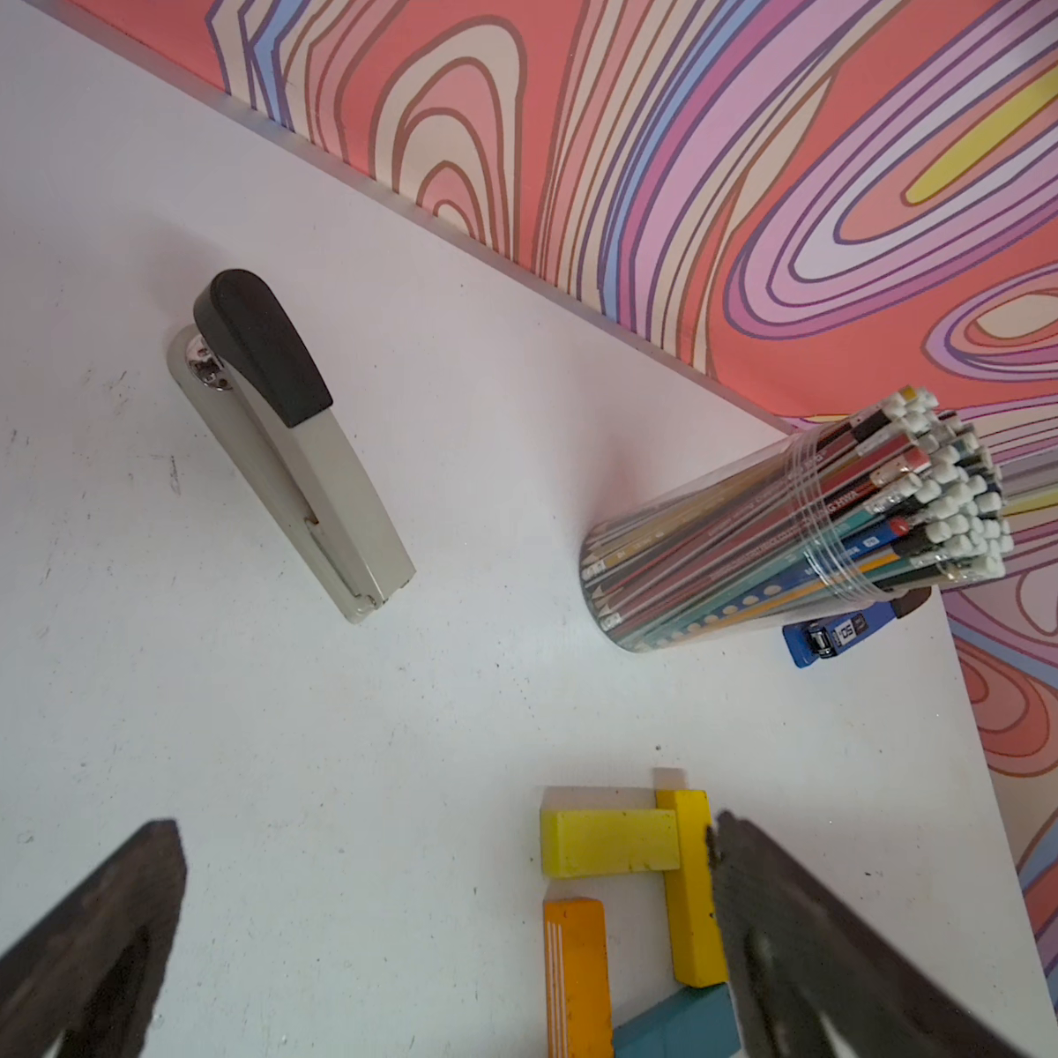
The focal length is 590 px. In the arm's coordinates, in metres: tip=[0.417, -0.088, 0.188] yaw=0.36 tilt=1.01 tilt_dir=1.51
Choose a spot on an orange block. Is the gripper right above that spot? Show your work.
Orange block: pixel (577, 957)
Going straight down, the gripper lands at: (203, 823)
Error right in the picture ≈ 0.173 m
Error up in the picture ≈ -0.055 m
Picture right, in the arm's axes = (cos(yaw), sin(yaw)) = (cos(0.36), sin(0.36)) = (0.936, 0.352)
Picture up, in the arm's axes = (-sin(yaw), cos(yaw)) = (-0.352, 0.936)
Move = error right · picture right + error up · picture up = 0.173 · (0.936, 0.352) + (-0.055) · (-0.352, 0.936) = (0.181, 0.009) m
Target = tip + move = (0.417, -0.088) + (0.181, 0.009) = (0.598, -0.079) m
Length of the move = √(0.181² + 0.009²) = 0.181 m
Lined up (within 0.02 m)? 0.181 ≥ 0.02, so no
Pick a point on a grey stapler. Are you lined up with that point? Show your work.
Grey stapler: pixel (242, 365)
Going straight down, the gripper lands at: (203, 823)
Error right in the picture ≈ -0.021 m (measured parallel to the ground, though from here the point appears right of the landing spot)
Error up in the picture ≈ 0.157 m
Picture right, in the arm's axes = (cos(yaw), sin(yaw)) = (cos(0.36), sin(0.36)) = (0.936, 0.352)
Picture up, in the arm's axes = (-sin(yaw), cos(yaw)) = (-0.352, 0.936)
Move = error right · picture right + error up · picture up = -0.021 · (0.936, 0.352) + 0.157 · (-0.352, 0.936) = (-0.075, 0.140) m
Target = tip + move = (0.417, -0.088) + (-0.075, 0.140) = (0.342, 0.052) m
Length of the move = √((-0.075)² + 0.140²) = 0.159 m
Lined up (within 0.02 m)? 0.159 ≥ 0.02, so no
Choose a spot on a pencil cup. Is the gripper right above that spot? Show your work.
Pencil cup: pixel (735, 553)
Going straight down, the gripper lands at: (203, 823)
Error right in the picture ≈ 0.209 m
Error up in the picture ≈ 0.110 m
Picture right, in the arm's axes = (cos(yaw), sin(yaw)) = (cos(0.36), sin(0.36)) = (0.936, 0.352)
Picture up, in the arm's axes = (-sin(yaw), cos(yaw)) = (-0.352, 0.936)
Move = error right · picture right + error up · picture up = 0.209 · (0.936, 0.352) + 0.110 · (-0.352, 0.936) = (0.157, 0.177) m
Target = tip + move = (0.417, -0.088) + (0.157, 0.177) = (0.574, 0.089) m
Length of the move = √(0.157² + 0.177²) = 0.237 m
Lined up (within 0.02 m)? 0.237 ≥ 0.02, so no
